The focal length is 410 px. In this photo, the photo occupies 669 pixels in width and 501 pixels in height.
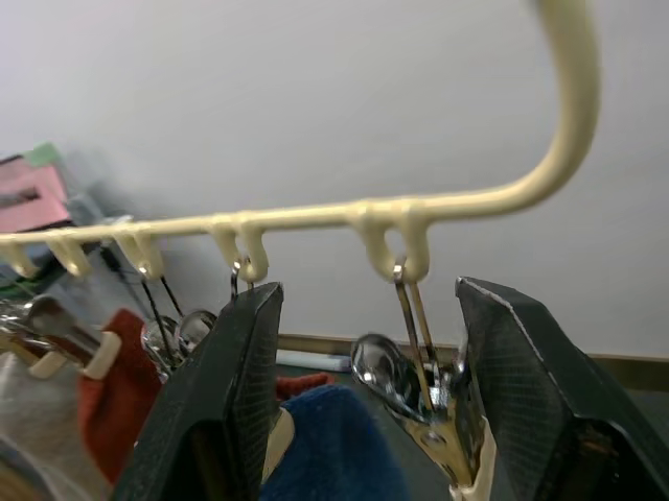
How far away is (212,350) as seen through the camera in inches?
2.83

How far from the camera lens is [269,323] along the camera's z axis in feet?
0.290

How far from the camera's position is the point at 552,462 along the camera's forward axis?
6.5 centimetres

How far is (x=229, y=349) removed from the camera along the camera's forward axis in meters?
0.072

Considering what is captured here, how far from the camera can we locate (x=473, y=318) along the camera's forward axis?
9.6 centimetres

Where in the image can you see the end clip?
[423, 390]

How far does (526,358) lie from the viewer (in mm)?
70

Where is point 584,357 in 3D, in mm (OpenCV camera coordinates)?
(40, 17, 66)

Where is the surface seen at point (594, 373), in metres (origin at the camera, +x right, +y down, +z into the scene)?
(0.040, 0.019, 0.063)

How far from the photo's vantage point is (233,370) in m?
0.067

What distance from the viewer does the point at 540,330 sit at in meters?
0.071
